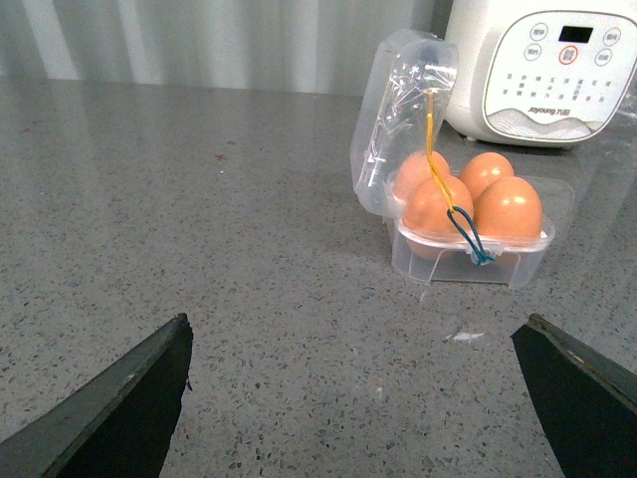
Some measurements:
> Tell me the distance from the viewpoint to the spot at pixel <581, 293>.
I'd estimate 25.6 cm.
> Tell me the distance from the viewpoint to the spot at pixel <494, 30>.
I'd estimate 42.6 cm.
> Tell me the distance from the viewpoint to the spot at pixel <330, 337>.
I'd estimate 21.3 cm.
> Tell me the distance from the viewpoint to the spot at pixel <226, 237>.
I'd estimate 29.5 cm.
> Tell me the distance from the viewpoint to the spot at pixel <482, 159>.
I'd estimate 28.7 cm.
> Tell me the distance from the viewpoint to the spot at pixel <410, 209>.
I'd estimate 24.6 cm.
